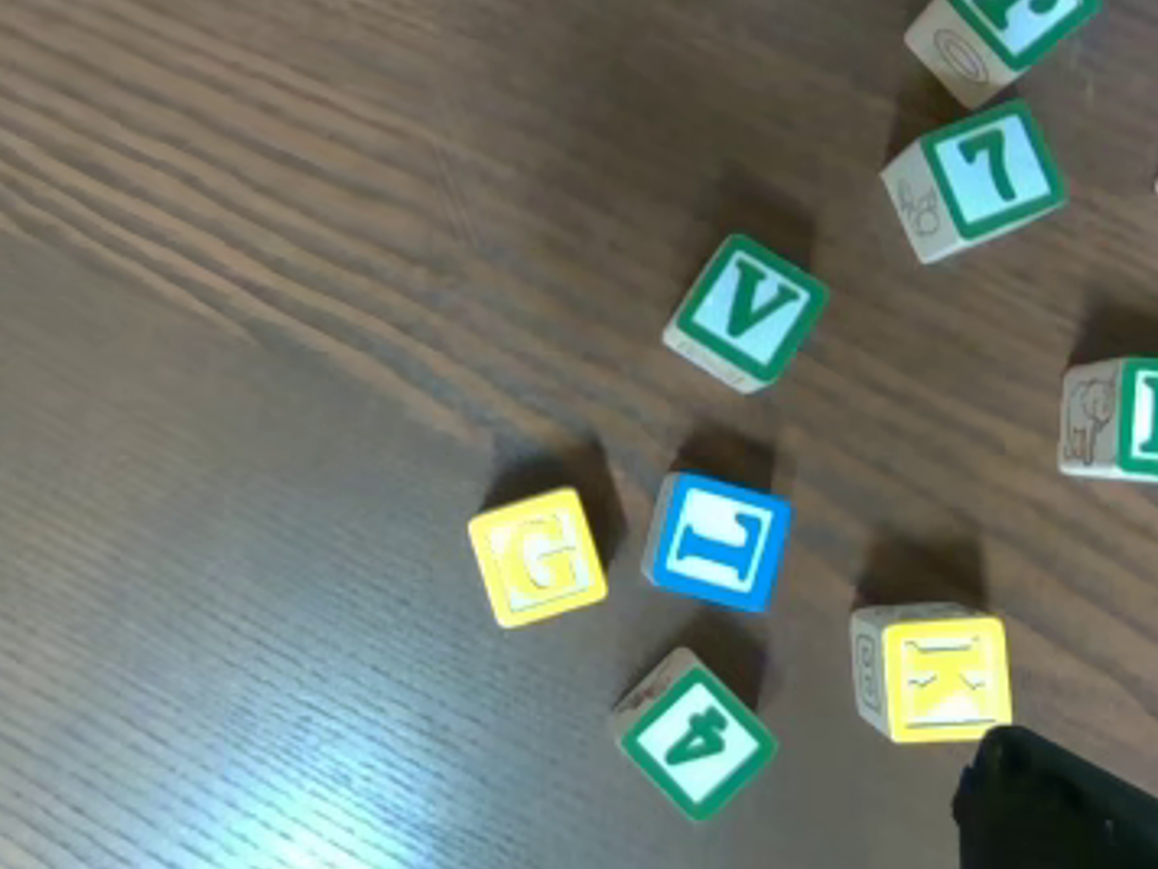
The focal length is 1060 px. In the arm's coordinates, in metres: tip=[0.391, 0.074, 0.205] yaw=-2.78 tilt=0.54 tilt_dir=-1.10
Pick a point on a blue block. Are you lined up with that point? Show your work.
Blue block: at (717, 532)
Going straight down, the gripper lands at: (483, 601)
Gap right in the picture ≈ 0.060 m
Gap up in the picture ≈ 0.019 m
Picture right, in the arm's axes = (cos(yaw), sin(yaw)) = (cos(-2.78), sin(-2.78)) = (-0.935, -0.354)
Picture up, in the arm's axes = (-sin(yaw), cos(yaw)) = (0.354, -0.935)
Move = gap right × picture right + gap up × picture up = 0.060 × (-0.935, -0.354) + 0.019 × (0.354, -0.935) = (-0.049, -0.039) m
New position = tip + move = (0.391, 0.074) + (-0.049, -0.039) = (0.342, 0.035) m
Distance to move = √((-0.049)² + (-0.039)²) = 0.063 m
Lined up (within 0.02 m)? 0.063 ≥ 0.02, so no
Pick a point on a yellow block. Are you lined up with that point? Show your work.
Yellow block: at (531, 535)
Going straight down, the gripper lands at: (483, 601)
Gap right in the picture ≈ 0.012 m
Gap up in the picture ≈ 0.018 m
Picture right, in the arm's axes = (cos(yaw), sin(yaw)) = (cos(-2.78), sin(-2.78)) = (-0.935, -0.354)
Picture up, in the arm's axes = (-sin(yaw), cos(yaw)) = (0.354, -0.935)
Move = gap right × picture right + gap up × picture up = 0.012 × (-0.935, -0.354) + 0.018 × (0.354, -0.935) = (-0.005, -0.021) m
New position = tip + move = (0.391, 0.074) + (-0.005, -0.021) = (0.386, 0.053) m
Distance to move = √((-0.005)² + (-0.021)²) = 0.022 m
Lined up (within 0.02 m)? 0.022 ≥ 0.02, so no
